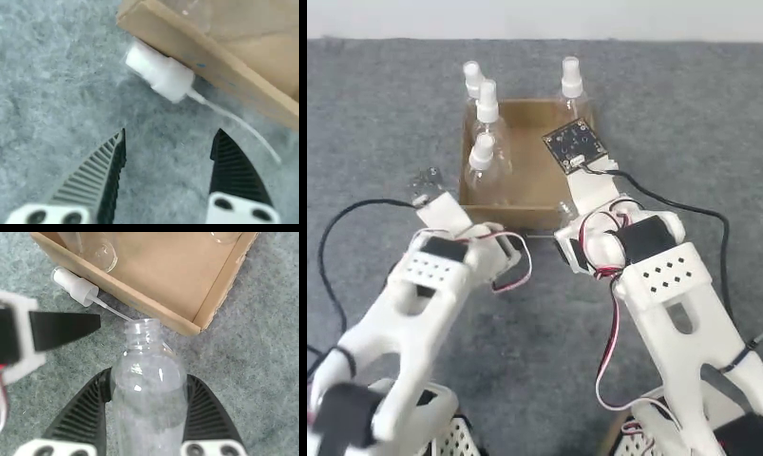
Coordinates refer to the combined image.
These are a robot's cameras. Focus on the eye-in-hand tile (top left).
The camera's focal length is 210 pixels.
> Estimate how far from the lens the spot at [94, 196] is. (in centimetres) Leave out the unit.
8.2
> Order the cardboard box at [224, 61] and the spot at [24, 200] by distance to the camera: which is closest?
cardboard box at [224, 61]
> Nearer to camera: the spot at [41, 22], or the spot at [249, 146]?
spot at [41, 22]
